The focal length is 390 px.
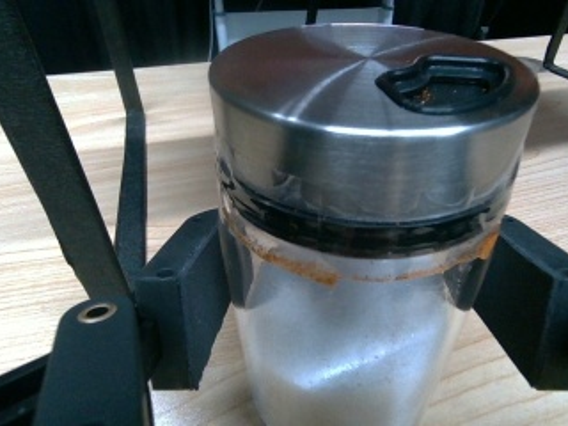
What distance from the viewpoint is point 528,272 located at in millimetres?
74

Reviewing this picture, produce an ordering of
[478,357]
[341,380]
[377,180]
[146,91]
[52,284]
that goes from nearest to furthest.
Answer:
1. [377,180]
2. [341,380]
3. [478,357]
4. [52,284]
5. [146,91]

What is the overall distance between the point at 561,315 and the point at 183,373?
73 millimetres

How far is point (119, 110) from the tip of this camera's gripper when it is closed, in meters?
0.332

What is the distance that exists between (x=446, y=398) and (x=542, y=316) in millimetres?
100

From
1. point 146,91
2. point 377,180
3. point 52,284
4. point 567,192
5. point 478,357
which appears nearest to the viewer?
point 377,180

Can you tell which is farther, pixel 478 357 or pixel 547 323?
pixel 478 357

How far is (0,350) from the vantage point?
0.579 ft

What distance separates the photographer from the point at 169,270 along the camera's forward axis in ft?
0.245

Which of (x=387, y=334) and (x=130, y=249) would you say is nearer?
(x=387, y=334)

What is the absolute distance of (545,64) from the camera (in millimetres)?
474

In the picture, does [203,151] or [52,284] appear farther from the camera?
[203,151]

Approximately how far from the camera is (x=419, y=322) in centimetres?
7.0

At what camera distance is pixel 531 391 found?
0.500 feet

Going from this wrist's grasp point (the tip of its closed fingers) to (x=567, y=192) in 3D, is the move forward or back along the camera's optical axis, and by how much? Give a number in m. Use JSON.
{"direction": "forward", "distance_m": 0.147}

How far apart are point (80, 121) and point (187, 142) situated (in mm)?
112

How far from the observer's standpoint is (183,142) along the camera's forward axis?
324mm

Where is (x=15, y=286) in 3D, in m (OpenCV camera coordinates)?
(-0.137, 0.038, 0.206)

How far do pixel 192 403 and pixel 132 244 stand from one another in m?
0.106

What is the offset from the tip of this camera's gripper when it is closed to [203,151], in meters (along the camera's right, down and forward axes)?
(-0.081, -0.057, 0.200)

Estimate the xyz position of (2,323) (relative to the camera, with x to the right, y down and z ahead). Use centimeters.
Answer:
(-13.1, 5.2, 18.8)

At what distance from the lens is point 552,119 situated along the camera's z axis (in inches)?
13.98

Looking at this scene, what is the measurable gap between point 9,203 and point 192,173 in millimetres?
117

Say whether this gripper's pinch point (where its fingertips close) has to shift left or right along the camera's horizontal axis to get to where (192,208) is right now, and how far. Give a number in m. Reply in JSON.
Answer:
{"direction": "left", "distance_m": 0.076}

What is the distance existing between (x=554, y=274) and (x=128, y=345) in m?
0.075

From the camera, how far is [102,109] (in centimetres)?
37.9

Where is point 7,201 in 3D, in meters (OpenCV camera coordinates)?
(-0.181, -0.008, 0.265)
